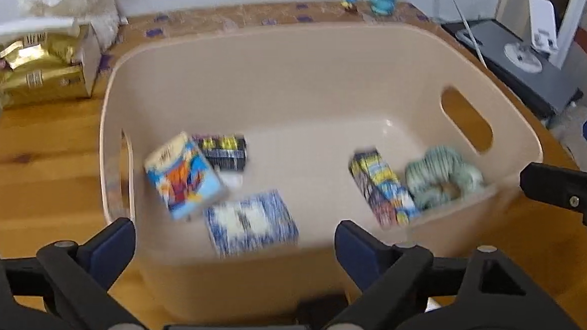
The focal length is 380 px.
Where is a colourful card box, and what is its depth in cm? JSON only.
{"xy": [184, 177], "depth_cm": 29.7}
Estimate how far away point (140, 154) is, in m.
0.30
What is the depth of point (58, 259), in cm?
8.6
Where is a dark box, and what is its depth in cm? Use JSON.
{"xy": [223, 152], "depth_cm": 33.3}
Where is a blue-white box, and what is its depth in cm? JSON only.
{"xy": [251, 223], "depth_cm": 27.6}
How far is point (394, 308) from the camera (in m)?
0.07
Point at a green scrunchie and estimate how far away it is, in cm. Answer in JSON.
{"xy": [444, 177], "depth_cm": 27.6}
